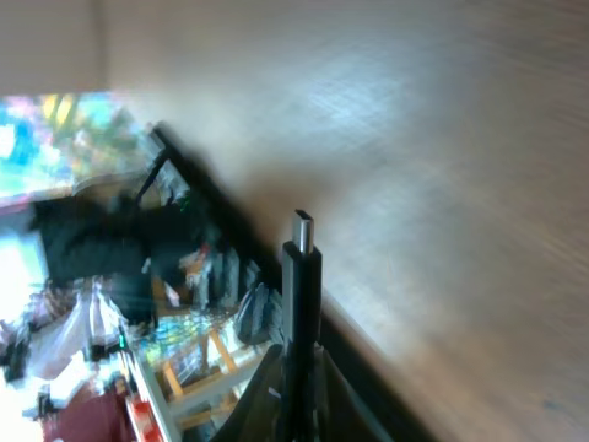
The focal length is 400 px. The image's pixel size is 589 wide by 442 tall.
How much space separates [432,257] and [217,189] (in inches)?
11.04

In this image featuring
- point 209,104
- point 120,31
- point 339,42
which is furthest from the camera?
point 120,31

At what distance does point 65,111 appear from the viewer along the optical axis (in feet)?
7.023

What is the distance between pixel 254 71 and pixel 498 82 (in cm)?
19.9

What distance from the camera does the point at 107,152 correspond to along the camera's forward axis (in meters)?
2.374

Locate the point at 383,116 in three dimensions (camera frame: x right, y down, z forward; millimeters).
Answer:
(46, -54, 204)

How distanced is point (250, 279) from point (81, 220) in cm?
15.0

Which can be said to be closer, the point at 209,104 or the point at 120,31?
the point at 209,104

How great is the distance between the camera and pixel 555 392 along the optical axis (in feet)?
0.529

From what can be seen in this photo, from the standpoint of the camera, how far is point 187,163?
19.74 inches

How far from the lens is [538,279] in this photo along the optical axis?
0.156 metres

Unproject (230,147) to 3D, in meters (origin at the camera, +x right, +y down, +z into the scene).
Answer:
(-0.061, -0.069, 0.378)

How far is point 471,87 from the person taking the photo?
160 mm

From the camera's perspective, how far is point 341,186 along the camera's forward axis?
0.813 ft

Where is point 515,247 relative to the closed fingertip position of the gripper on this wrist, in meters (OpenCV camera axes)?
(0.089, -0.024, 0.066)

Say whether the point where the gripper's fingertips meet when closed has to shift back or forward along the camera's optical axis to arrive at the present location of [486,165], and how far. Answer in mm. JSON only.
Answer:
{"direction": "forward", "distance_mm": 68}

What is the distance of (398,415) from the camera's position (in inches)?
9.98

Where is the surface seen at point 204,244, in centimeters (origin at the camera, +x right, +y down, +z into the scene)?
(-9.0, 2.4, 40.2)

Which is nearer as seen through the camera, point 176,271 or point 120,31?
point 176,271

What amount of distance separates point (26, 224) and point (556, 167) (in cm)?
36.1

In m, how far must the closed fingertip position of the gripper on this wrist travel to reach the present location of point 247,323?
0.268

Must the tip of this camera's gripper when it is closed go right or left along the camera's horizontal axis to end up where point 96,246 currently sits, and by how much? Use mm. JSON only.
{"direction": "left", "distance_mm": 172}

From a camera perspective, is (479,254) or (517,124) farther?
(479,254)

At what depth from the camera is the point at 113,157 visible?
94.59 inches

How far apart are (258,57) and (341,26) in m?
0.098

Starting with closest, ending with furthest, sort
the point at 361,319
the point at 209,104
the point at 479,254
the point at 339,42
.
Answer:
1. the point at 479,254
2. the point at 339,42
3. the point at 361,319
4. the point at 209,104

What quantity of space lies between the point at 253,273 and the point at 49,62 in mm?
660
